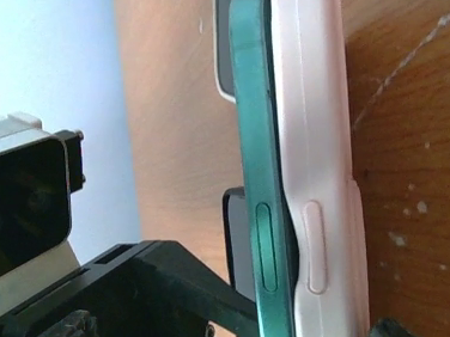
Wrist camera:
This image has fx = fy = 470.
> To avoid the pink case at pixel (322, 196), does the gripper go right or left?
left
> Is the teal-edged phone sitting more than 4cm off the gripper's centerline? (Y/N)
N
